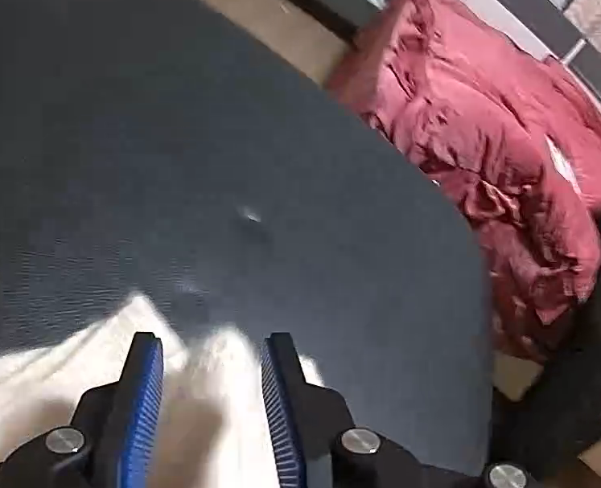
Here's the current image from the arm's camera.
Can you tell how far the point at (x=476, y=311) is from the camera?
46.4 centimeters

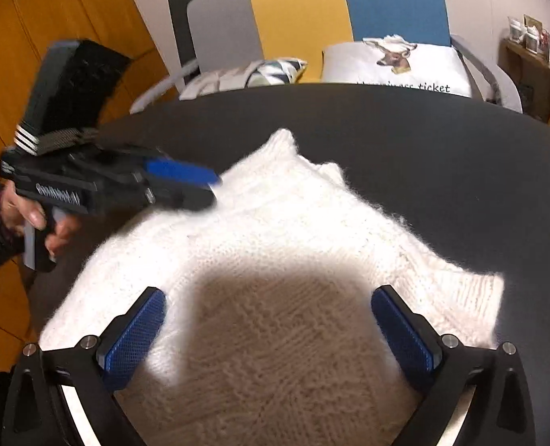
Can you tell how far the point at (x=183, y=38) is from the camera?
91.8 centimeters

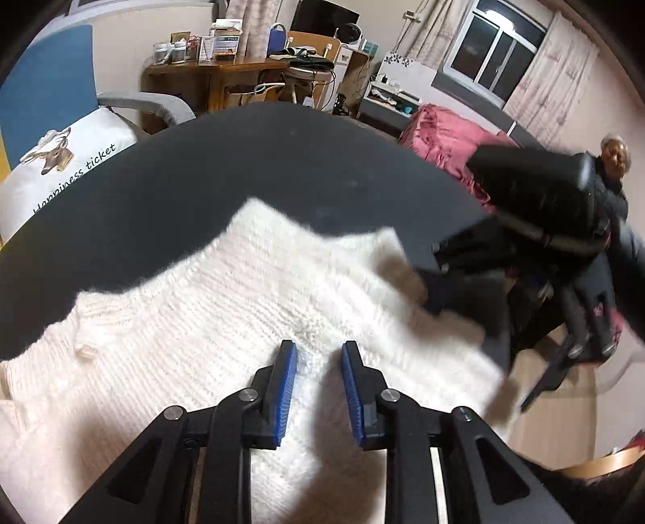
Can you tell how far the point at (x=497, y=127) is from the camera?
164.4 centimeters

